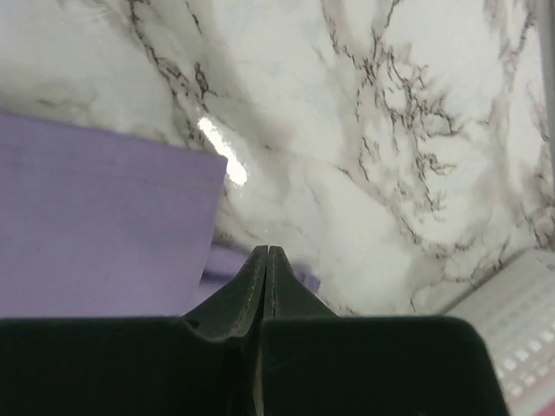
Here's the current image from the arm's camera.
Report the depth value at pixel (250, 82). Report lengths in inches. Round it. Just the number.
7
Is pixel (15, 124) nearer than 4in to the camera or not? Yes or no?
No
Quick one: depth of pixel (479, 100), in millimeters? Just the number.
236
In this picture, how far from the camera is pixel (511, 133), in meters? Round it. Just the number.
0.26
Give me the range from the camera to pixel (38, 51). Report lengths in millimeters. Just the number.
152
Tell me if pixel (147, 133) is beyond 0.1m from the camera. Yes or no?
Yes
